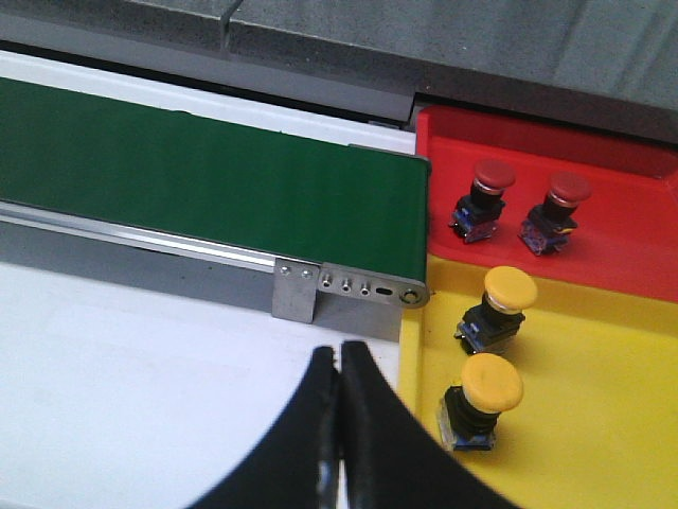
Hey, are your fingertips off to the left of the dark red-capped push button at (495,174)? (Y/N)
Answer: Y.
Which direction in the image, down or up, should the yellow tray at (589,440) be moved toward the dark red-capped push button at (495,174)?
Answer: up
With the gripper camera fixed, should the yellow tray at (589,440) be shifted right or left to centre it horizontally?
Answer: left
Does the yellow button at (491,381) lie within 300 mm of the gripper's fingertips in a direct line? (Y/N)
Answer: Y.
